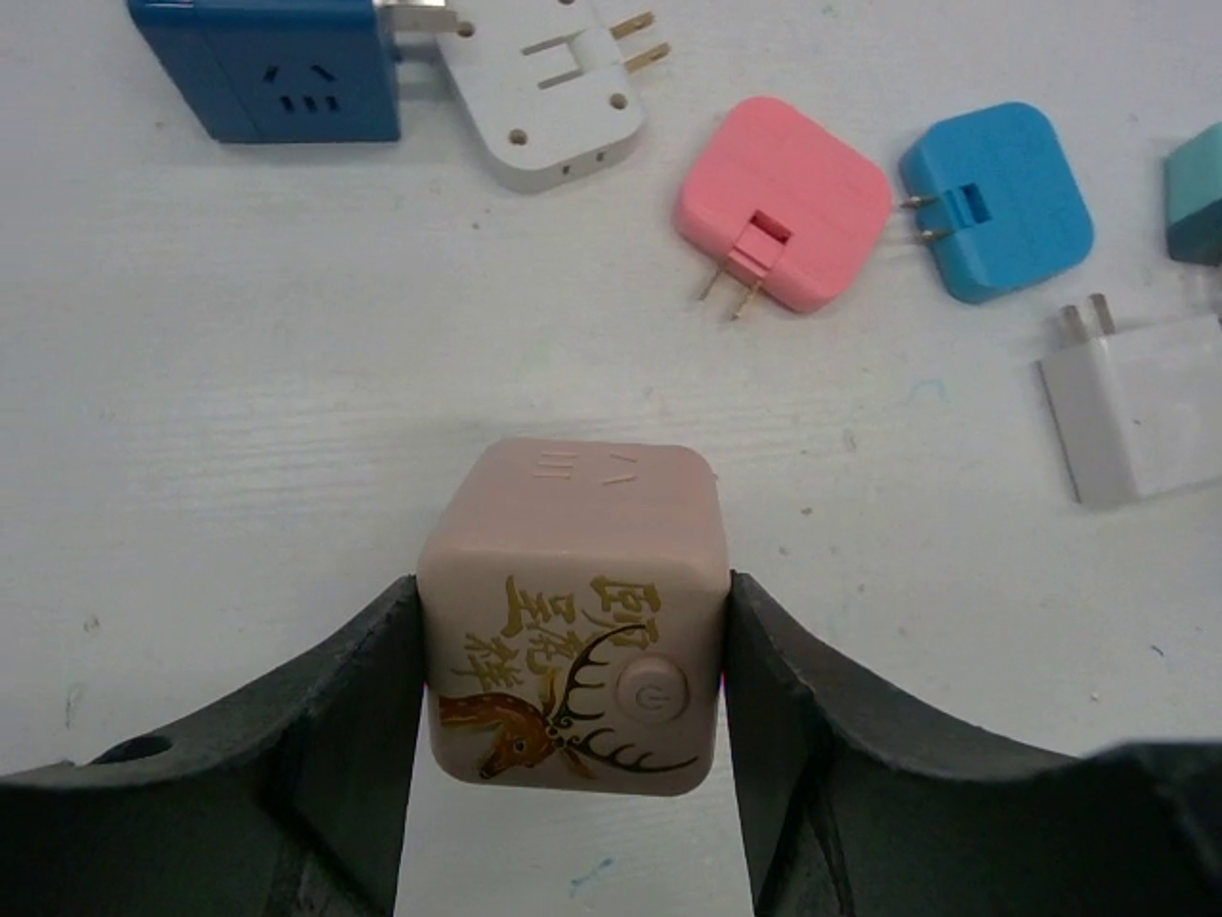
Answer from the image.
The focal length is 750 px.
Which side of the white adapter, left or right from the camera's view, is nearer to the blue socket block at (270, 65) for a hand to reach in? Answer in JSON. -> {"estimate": "left"}
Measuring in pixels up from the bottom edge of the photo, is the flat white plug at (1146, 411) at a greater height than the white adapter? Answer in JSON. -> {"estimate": "no"}
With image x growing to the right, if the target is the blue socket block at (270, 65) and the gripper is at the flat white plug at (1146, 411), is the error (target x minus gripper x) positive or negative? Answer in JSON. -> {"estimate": "negative"}
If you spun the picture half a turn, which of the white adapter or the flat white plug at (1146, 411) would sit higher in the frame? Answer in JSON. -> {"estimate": "the flat white plug"}
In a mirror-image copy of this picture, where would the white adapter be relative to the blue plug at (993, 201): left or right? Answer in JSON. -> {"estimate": "right"}
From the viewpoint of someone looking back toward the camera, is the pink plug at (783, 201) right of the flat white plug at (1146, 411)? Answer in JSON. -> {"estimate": "yes"}
